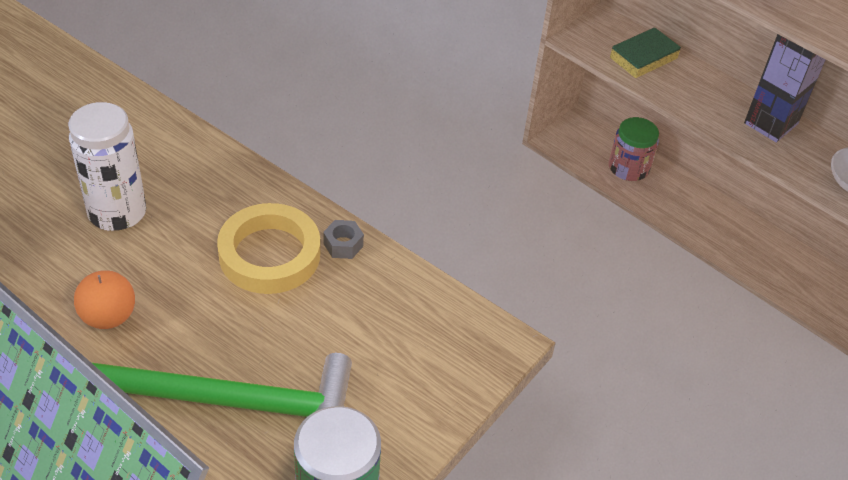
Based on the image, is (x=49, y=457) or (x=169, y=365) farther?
(x=169, y=365)

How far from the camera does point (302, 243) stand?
1223 millimetres

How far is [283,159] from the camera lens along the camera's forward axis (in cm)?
228.4

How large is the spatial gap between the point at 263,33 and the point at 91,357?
156.2 cm

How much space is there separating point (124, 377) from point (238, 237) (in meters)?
0.217

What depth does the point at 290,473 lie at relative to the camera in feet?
3.400

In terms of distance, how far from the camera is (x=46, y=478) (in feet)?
3.078

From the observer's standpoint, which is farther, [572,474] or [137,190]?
[572,474]

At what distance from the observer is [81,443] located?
2.996ft

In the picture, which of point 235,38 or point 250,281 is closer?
point 250,281

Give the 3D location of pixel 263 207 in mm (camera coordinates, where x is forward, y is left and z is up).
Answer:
(1226, 178, 36)

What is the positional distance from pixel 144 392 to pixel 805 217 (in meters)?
1.508

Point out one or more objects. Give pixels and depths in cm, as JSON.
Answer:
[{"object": "hammer", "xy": [236, 389], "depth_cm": 106.4}, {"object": "jar", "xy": [107, 166], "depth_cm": 114.2}]

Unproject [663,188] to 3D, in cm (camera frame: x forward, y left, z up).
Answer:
(228.2, -49.4, 10.6)

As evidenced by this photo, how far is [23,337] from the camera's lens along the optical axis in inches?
36.99

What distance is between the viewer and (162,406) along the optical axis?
3.529 feet

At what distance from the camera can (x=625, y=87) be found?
206.6 centimetres

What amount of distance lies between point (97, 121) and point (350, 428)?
1.426 feet
